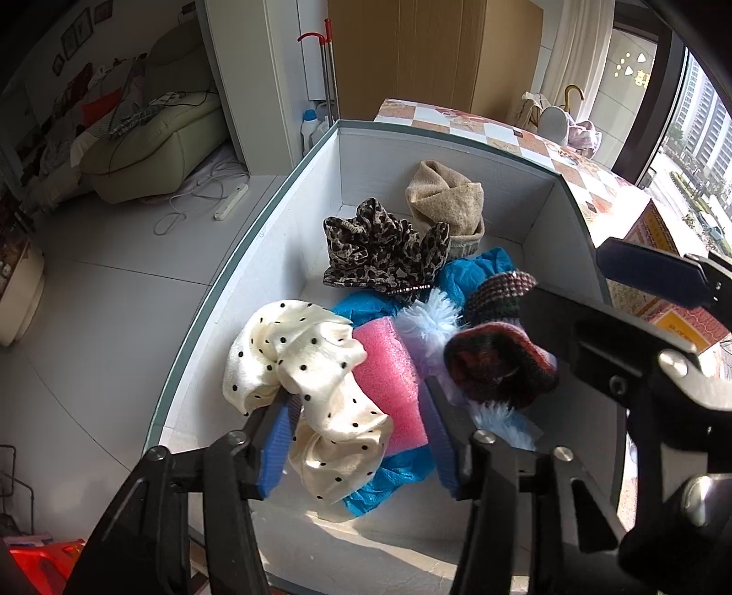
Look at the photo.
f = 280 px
**Question:** How far do you reckon point (205, 193) is from point (382, 179)?
[A] 2037 mm [B] 1333 mm
**Answer:** B

**Question:** Need depth of point (343, 282) from the camera.
[A] 535 mm [B] 190 mm [C] 319 mm [D] 898 mm
**Answer:** B

**Question:** How far away does point (485, 158) sit from the point where this was shot?
[A] 195 mm [B] 392 mm [C] 276 mm
**Answer:** A

